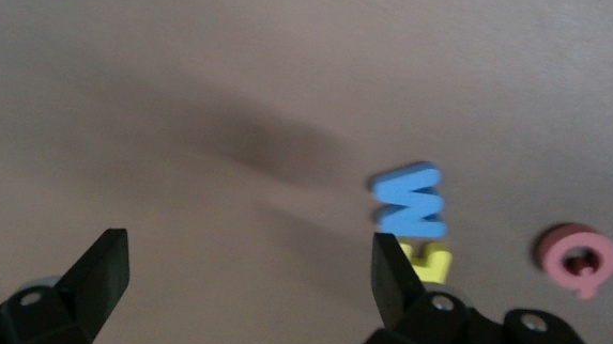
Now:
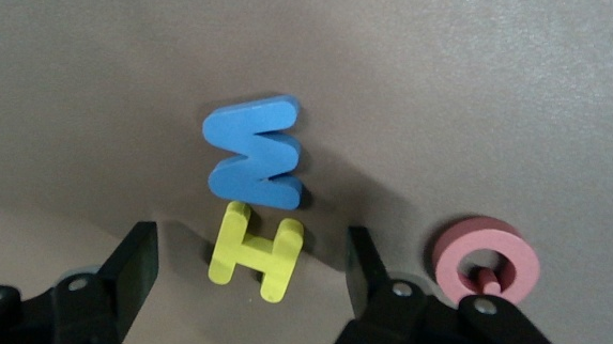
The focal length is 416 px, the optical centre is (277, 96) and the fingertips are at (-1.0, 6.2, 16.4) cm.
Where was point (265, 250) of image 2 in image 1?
[422, 265]
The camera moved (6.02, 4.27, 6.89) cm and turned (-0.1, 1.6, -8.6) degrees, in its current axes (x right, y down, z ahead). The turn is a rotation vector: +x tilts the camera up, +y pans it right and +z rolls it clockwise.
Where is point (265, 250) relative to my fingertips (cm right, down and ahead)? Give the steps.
Match in image 1: (422, 265)
Lens distortion: small
Corrected for the turn = (422, 265) rotated by (0.1, -1.6, 8.6) degrees = (383, 281)
Parallax in x = 383 - 265 = 118 px
Pixels from centre = 383 - 277 = 106 px
Depth = (focal length · move right - pixels from centre · move ahead) / parallax = (416 · 6.02 - 106 · 6.89) / 118 = (2504.32 - 730.34) / 118 = 1773.98 / 118 = 15.0 cm
Right of the camera = (x - centre x) · depth / focal length = (265 - 277) · 15.0 / 416 = -0.4 cm
Down from the camera = (y - centre y) · depth / focal length = (250 - 96) · 15.0 / 416 = 5.6 cm
Offset = (right, down, depth) - fingertips = (-0.4, 5.6, 15.0) - (-1.0, 6.2, 16.4) = (0.6, -0.6, -1.4) cm
If I closed now, would that point be between the fingertips? yes
